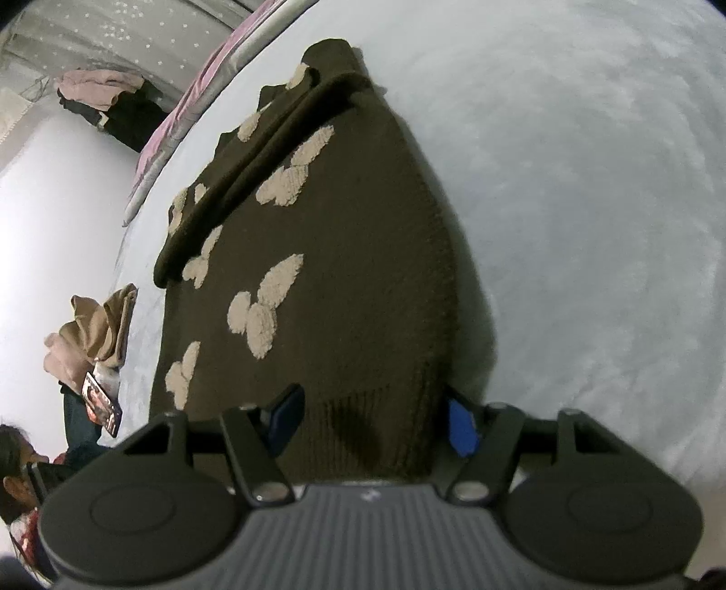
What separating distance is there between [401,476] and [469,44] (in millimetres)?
313

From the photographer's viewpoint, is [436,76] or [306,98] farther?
[306,98]

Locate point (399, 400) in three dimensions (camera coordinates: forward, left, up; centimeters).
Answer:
(13.3, -1.2, -3.6)

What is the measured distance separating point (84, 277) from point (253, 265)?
2.048 meters

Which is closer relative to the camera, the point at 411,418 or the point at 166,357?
the point at 411,418

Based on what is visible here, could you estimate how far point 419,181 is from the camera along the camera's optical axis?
0.594 feet

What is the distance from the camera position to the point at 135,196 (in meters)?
1.211

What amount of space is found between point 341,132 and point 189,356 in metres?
0.269

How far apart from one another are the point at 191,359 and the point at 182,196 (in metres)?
0.281

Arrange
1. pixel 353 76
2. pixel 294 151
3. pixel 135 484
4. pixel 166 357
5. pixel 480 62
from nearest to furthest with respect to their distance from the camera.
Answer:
pixel 135 484
pixel 480 62
pixel 353 76
pixel 294 151
pixel 166 357

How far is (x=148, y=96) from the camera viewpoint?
1811mm

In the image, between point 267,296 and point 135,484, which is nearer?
point 135,484

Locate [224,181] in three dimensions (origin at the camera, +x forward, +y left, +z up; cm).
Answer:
(33.2, 16.3, 14.7)

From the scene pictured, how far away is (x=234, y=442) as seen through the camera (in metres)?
0.073

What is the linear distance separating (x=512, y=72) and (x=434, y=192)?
115mm

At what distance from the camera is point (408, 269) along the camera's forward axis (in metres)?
0.166

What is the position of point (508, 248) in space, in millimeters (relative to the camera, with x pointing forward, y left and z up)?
(149, -66, 31)

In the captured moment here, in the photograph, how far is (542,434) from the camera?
7.9cm

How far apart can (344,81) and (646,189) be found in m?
0.258

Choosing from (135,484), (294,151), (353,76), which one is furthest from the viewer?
(294,151)

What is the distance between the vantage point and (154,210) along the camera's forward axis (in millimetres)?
869

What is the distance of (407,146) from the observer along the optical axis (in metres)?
0.196

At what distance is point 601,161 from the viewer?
0.128 metres
